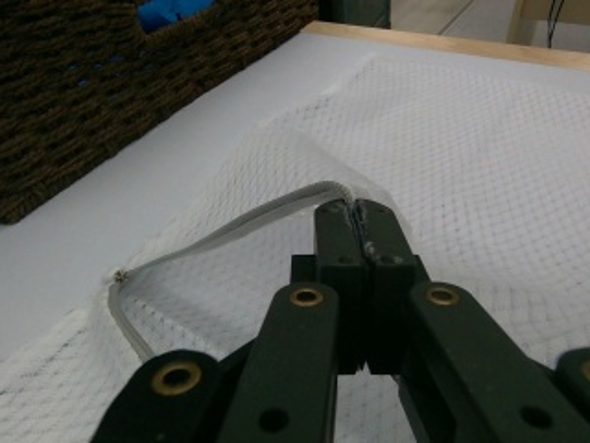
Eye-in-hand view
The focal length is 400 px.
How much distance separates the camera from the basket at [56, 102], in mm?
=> 258 millimeters
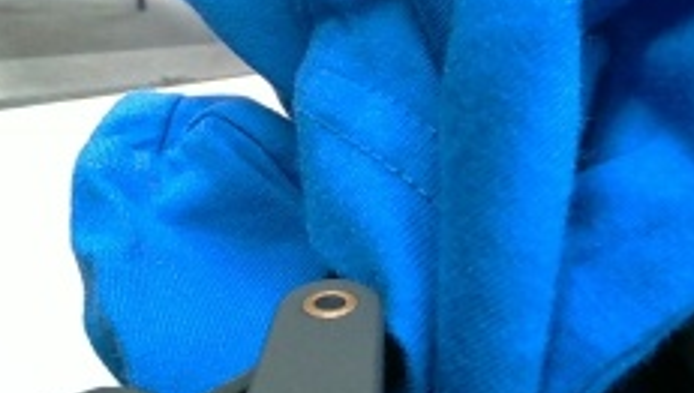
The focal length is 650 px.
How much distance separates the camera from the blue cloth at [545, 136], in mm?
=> 70 millimeters
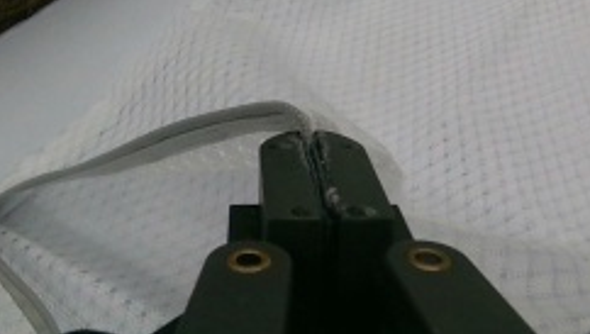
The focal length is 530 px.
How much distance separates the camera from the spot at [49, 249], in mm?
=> 177 millimeters
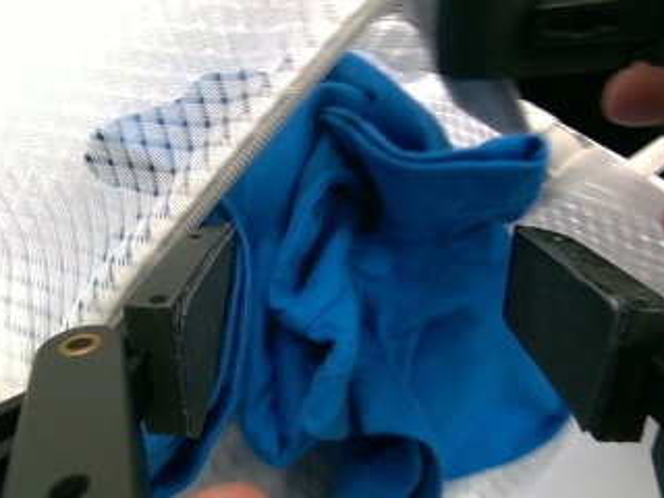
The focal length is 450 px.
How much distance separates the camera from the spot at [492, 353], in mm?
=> 155 millimeters
